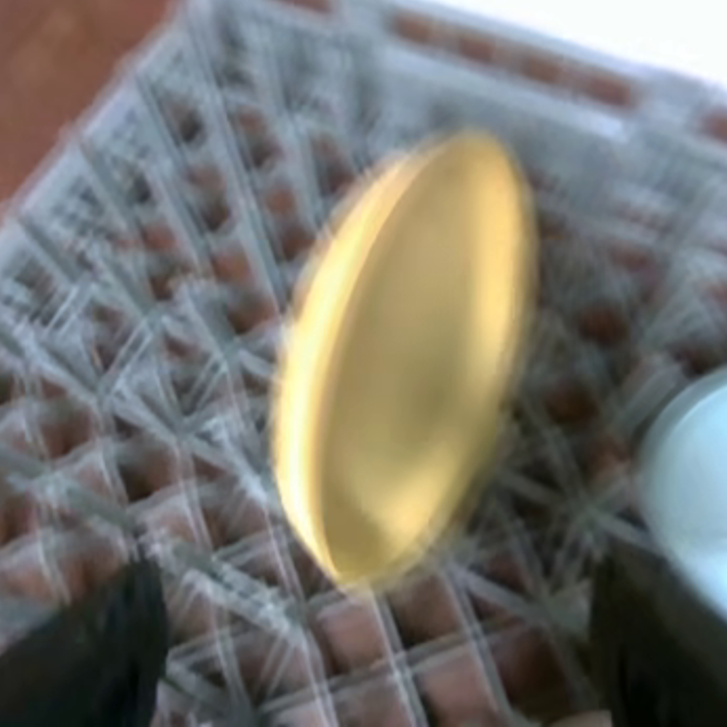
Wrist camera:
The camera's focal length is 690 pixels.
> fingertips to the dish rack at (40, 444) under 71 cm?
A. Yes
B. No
A
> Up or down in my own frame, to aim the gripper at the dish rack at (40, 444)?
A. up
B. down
B
